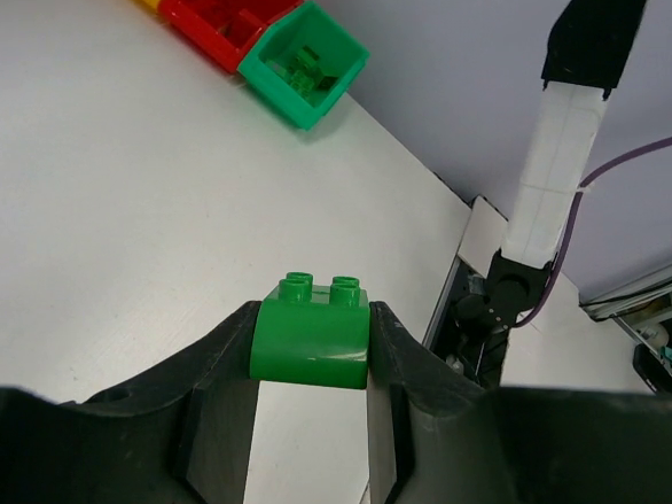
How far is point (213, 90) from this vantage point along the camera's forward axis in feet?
1.882

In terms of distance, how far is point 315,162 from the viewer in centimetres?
61.3

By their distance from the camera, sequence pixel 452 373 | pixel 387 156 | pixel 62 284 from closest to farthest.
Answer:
pixel 452 373 → pixel 62 284 → pixel 387 156

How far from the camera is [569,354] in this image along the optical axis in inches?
28.12

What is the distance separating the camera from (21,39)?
0.452 metres

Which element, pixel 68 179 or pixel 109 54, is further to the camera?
pixel 109 54

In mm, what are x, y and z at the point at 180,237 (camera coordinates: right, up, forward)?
(-154, 15, 440)

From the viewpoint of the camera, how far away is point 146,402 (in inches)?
2.63

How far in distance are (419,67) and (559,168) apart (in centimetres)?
37.7

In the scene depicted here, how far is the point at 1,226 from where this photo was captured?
13.91 inches

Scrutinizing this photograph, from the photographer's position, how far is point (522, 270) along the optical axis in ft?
1.624

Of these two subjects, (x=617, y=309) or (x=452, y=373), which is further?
(x=617, y=309)

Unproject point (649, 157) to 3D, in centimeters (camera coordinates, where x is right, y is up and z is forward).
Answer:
(46.7, 14.0, 67.3)

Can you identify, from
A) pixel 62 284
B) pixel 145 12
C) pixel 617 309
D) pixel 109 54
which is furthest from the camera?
pixel 617 309

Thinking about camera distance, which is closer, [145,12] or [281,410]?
[281,410]

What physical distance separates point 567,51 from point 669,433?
0.433 meters

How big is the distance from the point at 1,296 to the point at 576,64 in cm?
50.2

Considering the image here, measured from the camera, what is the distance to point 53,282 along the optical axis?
13.92 inches

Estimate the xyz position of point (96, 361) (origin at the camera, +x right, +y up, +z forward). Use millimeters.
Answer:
(-187, -85, 342)

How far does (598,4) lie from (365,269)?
343 mm

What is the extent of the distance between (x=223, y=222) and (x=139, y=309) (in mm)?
135

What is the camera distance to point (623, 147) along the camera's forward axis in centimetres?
67.6

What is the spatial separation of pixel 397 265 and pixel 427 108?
319mm
